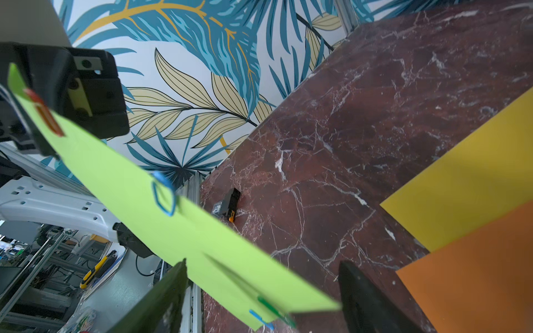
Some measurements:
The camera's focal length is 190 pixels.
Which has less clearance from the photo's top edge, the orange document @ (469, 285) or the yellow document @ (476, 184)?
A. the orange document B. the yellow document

B.

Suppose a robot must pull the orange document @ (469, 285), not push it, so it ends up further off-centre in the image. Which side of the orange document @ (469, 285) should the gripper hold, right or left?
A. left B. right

B.

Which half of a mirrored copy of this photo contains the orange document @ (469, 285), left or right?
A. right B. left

B.

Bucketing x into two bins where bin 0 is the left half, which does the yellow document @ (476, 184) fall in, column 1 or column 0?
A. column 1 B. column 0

A.

